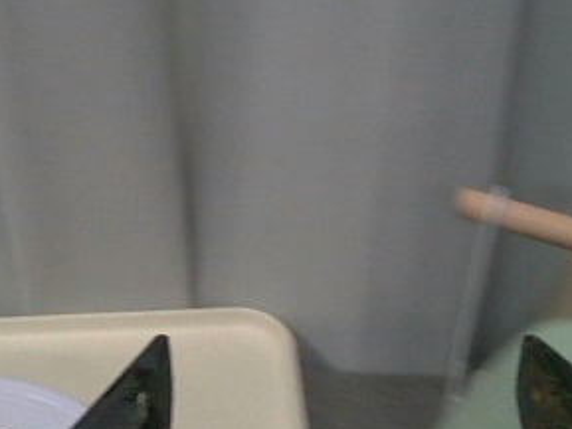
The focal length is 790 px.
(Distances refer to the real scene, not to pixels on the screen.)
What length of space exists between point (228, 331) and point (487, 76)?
0.226 meters

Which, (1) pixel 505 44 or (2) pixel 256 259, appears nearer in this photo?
(1) pixel 505 44

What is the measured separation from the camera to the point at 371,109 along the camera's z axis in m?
0.381

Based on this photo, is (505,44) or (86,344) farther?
(86,344)

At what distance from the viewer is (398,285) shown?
0.441 m

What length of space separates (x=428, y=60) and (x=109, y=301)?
0.805 ft

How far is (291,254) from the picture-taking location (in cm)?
45.3

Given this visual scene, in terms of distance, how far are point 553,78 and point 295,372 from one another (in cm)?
22.1

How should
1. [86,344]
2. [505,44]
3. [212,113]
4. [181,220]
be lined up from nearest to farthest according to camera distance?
[505,44]
[212,113]
[181,220]
[86,344]

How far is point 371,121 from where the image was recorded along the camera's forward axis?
385 mm

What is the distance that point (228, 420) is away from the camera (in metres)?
0.446

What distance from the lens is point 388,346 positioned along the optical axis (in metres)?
0.471

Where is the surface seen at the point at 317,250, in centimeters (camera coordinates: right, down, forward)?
(1.7, 2.0, 44.5)

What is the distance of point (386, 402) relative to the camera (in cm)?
46.6

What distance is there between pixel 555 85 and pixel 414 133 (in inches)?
3.35

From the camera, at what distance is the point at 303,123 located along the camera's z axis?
15.68 inches

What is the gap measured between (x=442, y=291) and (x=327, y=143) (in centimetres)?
11.0

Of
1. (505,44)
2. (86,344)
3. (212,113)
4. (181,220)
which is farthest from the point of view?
(86,344)

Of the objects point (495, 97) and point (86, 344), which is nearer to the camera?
point (495, 97)

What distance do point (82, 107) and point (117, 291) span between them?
136 millimetres

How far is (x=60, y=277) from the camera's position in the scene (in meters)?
0.460

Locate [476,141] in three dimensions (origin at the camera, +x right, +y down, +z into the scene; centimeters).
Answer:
(9.5, -3.7, 39.7)

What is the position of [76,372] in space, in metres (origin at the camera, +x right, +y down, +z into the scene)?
(-0.125, 0.094, 0.472)
